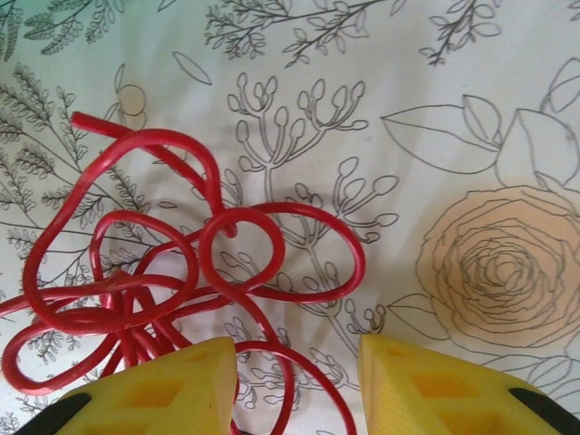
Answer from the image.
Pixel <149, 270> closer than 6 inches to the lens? yes
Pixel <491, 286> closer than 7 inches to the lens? yes
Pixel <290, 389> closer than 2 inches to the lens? no
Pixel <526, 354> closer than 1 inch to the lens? no
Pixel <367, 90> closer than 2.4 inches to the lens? no
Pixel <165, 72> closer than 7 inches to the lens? yes
